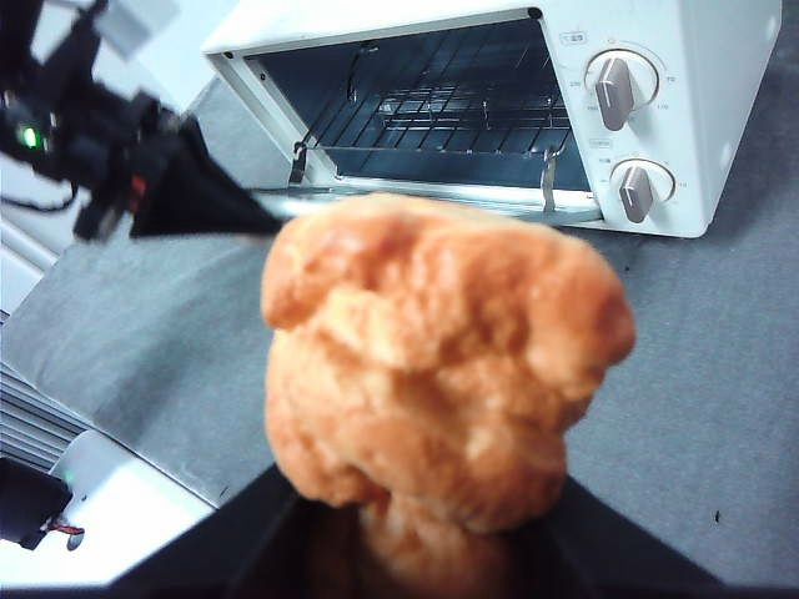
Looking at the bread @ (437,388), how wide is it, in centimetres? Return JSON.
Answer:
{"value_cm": 4.5}
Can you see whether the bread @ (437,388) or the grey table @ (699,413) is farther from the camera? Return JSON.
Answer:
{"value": "grey table"}
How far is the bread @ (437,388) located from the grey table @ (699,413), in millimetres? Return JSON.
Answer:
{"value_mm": 310}
